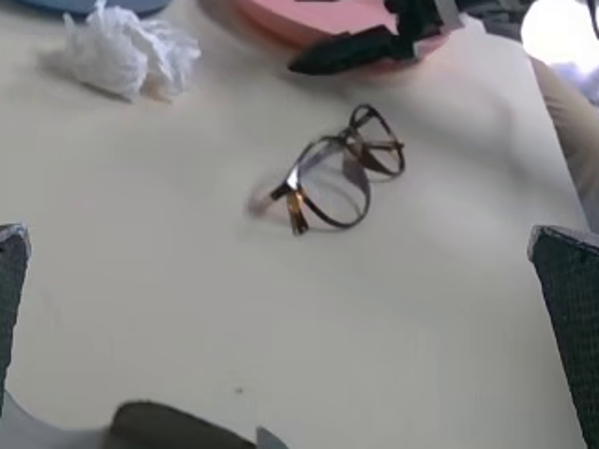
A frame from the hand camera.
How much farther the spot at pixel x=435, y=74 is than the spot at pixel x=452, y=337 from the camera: 25.0 centimeters.
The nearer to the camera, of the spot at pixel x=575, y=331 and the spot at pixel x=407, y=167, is the spot at pixel x=575, y=331.
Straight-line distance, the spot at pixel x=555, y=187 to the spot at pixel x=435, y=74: 14.9 centimeters.
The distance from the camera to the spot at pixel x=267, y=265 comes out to 33.0 centimeters.
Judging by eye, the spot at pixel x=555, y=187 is 47.1 centimeters from the camera.
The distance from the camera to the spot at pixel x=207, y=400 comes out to 25.8 centimeters.
